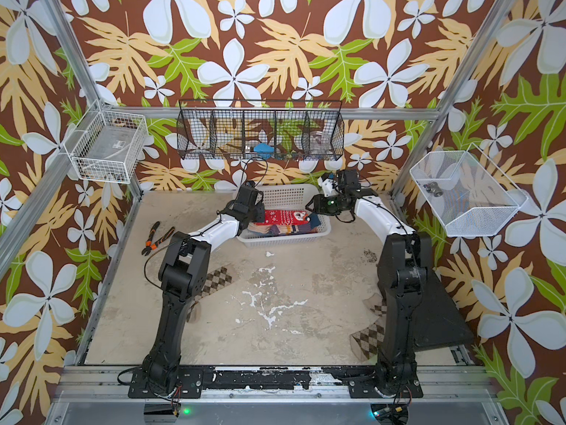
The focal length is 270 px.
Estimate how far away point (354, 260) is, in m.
1.009
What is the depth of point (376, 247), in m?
1.051
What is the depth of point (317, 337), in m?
0.838
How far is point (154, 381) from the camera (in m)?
0.655
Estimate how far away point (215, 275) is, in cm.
96.4
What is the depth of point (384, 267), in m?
0.608
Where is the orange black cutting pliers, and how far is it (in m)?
(171, 230), 1.074 m
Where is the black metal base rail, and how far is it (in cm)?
(192, 384), 75.1 cm
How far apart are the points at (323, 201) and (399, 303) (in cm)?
40.9
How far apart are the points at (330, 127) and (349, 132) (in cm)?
10.4
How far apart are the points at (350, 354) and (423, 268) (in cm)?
37.4
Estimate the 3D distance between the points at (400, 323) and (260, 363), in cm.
40.7
